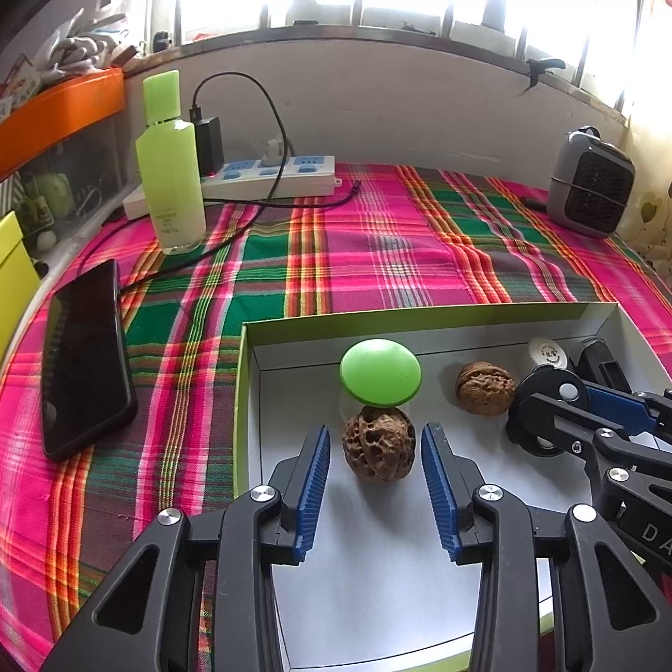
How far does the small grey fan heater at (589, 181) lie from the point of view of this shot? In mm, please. 277 millimeters
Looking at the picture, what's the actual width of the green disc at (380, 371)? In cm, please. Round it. 3 centimeters
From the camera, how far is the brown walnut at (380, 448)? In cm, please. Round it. 11 centimeters
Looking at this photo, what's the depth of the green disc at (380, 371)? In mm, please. 126 millimeters
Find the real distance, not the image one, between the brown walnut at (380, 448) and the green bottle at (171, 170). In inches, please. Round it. 9 inches
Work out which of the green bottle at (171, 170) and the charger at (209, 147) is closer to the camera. the green bottle
